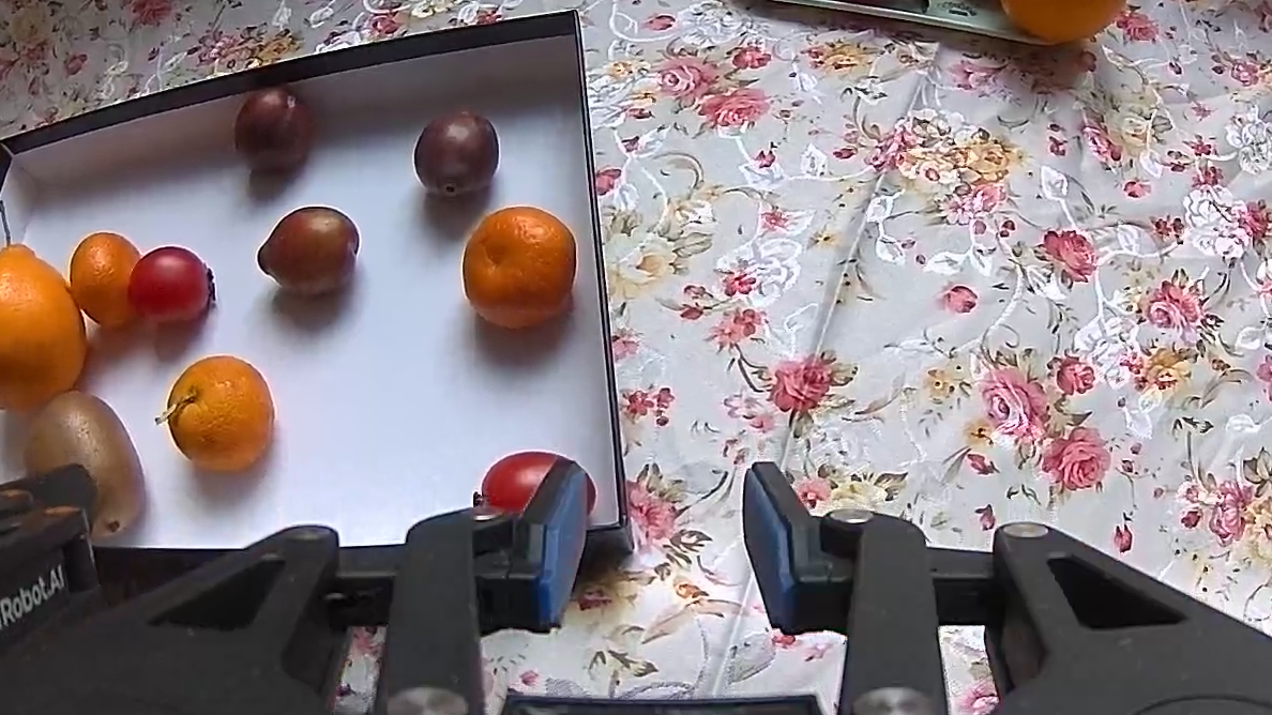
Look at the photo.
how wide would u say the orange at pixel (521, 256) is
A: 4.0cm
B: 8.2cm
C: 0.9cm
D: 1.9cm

A

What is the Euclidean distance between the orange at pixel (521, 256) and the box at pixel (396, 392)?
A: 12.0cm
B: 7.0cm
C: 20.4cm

B

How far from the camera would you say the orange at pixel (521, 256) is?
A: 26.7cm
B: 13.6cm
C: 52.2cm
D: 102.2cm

A

